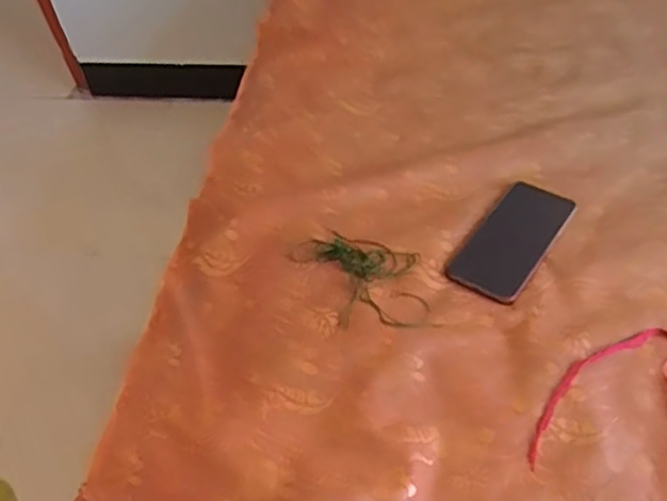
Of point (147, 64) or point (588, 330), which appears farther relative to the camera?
point (147, 64)

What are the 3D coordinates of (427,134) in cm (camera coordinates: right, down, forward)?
(11.7, -14.3, 81.3)

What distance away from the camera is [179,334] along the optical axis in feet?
2.19

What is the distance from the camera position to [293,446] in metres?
0.57

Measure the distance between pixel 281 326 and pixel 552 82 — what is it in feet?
1.65

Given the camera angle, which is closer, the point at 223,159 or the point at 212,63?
the point at 223,159

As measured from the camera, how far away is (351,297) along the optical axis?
2.171 ft

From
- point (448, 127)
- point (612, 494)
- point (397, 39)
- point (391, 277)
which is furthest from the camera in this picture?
point (397, 39)

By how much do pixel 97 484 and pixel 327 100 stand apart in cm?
52.7

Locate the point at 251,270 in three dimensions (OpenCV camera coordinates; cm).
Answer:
(-8.9, 2.1, 71.4)

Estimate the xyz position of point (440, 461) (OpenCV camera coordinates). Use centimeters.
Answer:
(9.0, 17.7, 55.4)

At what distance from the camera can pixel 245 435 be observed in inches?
22.70

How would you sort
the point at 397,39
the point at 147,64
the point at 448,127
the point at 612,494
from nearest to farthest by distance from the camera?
the point at 612,494 < the point at 448,127 < the point at 397,39 < the point at 147,64

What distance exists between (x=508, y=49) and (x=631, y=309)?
1.475 feet

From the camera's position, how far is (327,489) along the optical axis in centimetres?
53.7

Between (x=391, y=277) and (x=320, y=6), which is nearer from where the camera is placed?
(x=391, y=277)

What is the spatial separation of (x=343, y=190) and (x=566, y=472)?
38.4 centimetres

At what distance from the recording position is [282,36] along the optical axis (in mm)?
940

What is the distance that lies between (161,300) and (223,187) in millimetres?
169

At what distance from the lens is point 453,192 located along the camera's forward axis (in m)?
0.75

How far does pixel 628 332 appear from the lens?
0.61m

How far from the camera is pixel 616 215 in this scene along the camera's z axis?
2.333 feet

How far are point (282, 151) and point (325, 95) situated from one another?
0.353 ft
